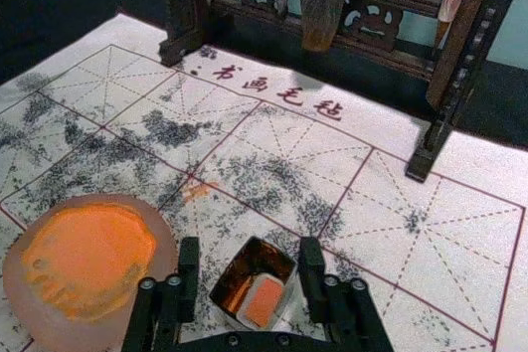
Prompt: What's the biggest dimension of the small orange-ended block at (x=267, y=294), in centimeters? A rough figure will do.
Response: 2 centimeters

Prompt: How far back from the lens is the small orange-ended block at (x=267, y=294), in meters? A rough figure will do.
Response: 0.18 meters

